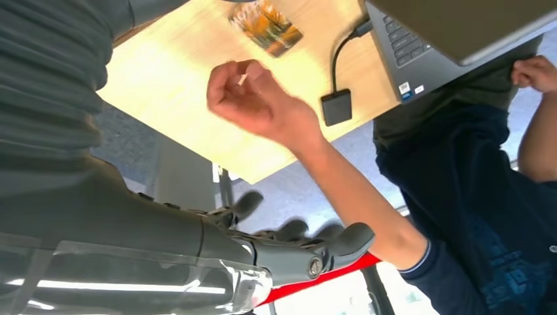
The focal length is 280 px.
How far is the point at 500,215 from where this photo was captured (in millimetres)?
548

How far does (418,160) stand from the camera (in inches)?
27.31

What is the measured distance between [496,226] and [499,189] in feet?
0.278

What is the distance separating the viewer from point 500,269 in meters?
0.501

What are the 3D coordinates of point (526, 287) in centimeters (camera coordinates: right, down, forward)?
(42.5, 21.6, 47.9)

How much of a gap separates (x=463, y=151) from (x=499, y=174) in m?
0.083

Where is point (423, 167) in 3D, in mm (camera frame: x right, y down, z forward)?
(351, 15, 675)

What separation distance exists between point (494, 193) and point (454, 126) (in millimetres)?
185

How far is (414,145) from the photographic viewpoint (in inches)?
28.75

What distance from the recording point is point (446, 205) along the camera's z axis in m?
0.593

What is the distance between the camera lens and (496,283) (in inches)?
19.41

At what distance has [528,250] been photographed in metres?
0.502

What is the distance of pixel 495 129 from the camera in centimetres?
68.6

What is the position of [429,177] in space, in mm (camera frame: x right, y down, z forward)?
(352, 38, 653)

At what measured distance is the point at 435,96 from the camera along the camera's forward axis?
0.684 meters

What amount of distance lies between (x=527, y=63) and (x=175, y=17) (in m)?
0.747

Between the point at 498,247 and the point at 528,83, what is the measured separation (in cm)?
39.8

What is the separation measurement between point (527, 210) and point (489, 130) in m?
0.225
